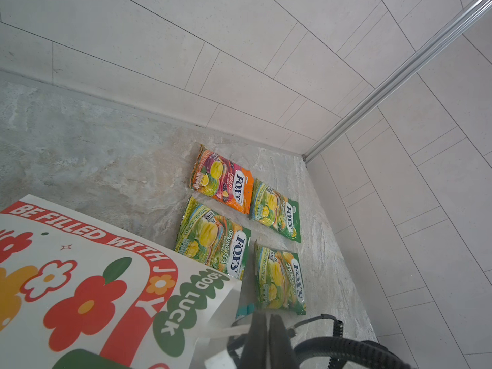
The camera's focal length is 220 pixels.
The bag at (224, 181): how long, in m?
0.162
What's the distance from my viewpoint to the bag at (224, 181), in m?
0.559
